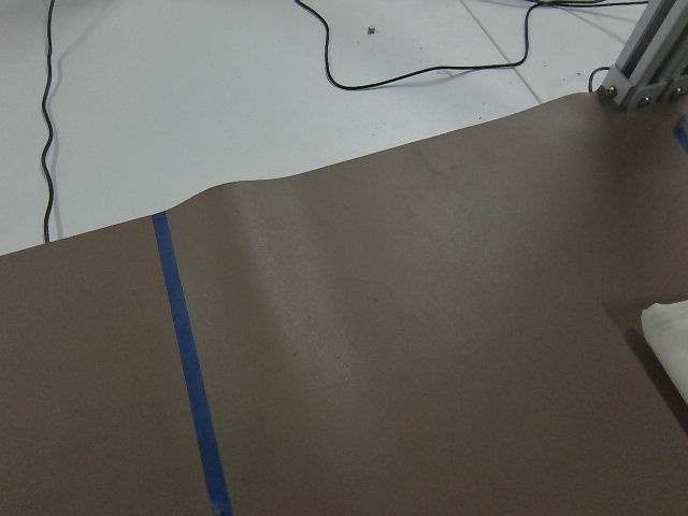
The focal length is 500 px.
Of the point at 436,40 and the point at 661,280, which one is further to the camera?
the point at 436,40

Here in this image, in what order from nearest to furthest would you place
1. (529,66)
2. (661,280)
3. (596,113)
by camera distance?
(661,280), (596,113), (529,66)

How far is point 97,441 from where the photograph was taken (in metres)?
0.28

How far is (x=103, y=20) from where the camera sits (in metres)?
0.63

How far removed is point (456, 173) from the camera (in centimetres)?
37.6

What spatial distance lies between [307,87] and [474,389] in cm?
40.9

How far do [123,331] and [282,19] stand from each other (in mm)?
478

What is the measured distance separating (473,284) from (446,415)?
89 millimetres

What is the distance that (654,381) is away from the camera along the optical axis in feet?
0.98

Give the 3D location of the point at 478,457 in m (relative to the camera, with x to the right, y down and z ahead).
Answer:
(0.074, 0.109, 0.276)

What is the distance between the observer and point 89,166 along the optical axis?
20.25 inches

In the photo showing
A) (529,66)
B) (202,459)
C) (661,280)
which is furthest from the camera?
(529,66)

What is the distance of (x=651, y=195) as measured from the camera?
1.202 ft

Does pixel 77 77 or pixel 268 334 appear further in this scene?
pixel 77 77

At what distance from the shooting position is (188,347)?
0.31 m

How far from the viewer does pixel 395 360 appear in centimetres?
30.4

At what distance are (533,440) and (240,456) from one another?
164mm

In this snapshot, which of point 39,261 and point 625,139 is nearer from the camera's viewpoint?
point 39,261

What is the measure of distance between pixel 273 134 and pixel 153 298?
0.27 meters

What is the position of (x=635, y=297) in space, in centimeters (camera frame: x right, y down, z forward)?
(19.0, 2.4, 32.6)

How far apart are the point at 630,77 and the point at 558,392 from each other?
25.4 centimetres

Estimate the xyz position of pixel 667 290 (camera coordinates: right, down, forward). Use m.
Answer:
(0.212, 0.020, 0.328)

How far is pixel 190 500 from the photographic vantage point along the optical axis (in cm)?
26.5
